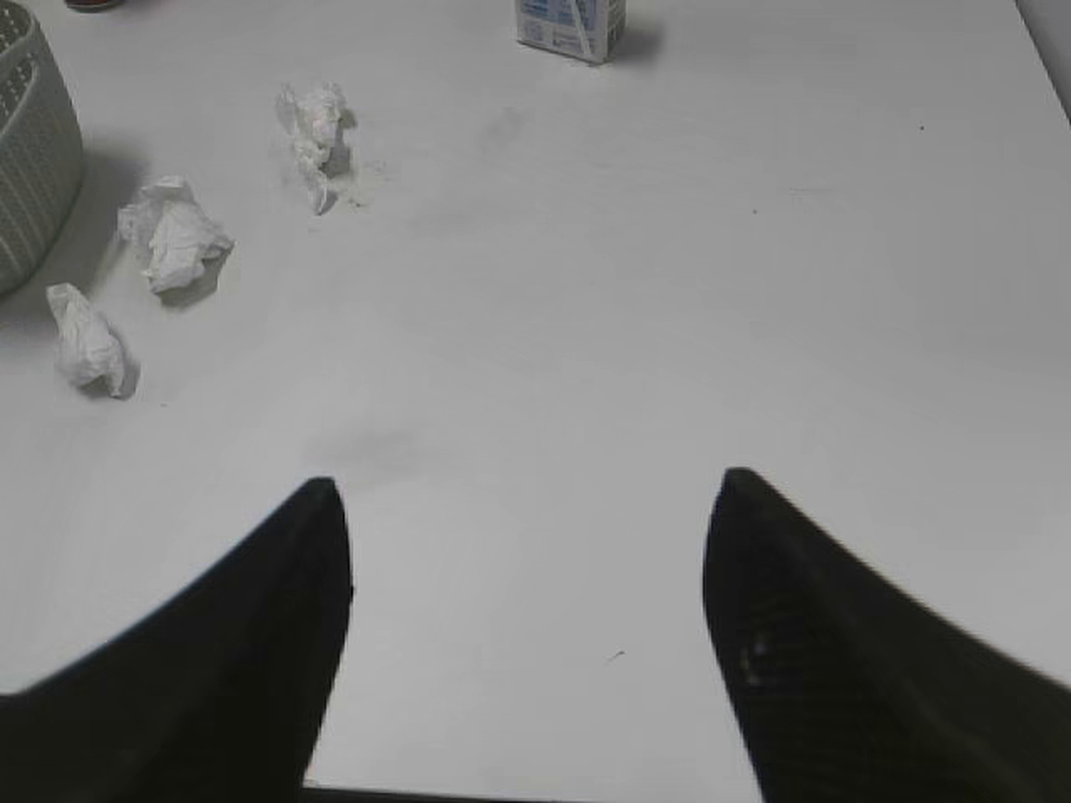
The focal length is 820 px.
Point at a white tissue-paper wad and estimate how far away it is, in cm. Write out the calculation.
Position in the image: (173, 235)
Opposite edges: (137, 194), (200, 276)
Size in pixels = sqrt((200 - 137)^2 + (276 - 194)^2) = 103 px
True size ≈ 5.7 cm
Depth = focal length * true size / size in pixels = 820 * 5.7 / 103 = 45.4 cm
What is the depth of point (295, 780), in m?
0.098
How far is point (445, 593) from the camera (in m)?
0.332
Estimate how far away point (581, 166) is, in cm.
47.3
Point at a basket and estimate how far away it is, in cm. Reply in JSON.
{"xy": [42, 159], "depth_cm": 43.3}
